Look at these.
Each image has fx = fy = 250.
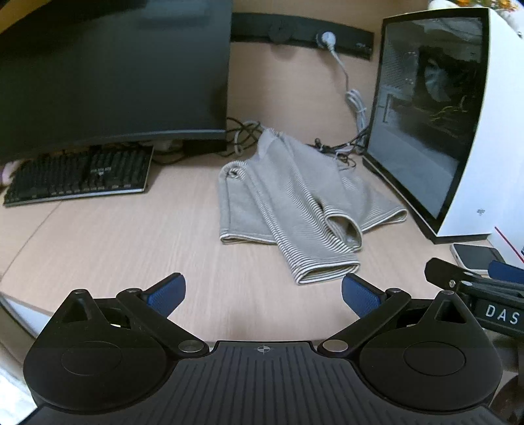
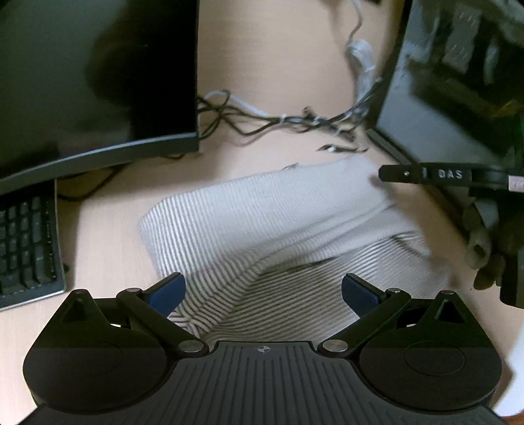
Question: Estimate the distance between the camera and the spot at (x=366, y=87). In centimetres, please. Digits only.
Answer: 42.2

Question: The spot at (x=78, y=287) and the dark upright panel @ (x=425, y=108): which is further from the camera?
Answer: dark upright panel @ (x=425, y=108)

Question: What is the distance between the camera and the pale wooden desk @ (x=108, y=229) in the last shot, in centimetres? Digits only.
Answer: 24.0

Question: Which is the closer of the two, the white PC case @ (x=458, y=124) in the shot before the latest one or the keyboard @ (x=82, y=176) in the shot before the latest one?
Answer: white PC case

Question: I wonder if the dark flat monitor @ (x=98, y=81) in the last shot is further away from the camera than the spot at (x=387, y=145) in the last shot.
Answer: no

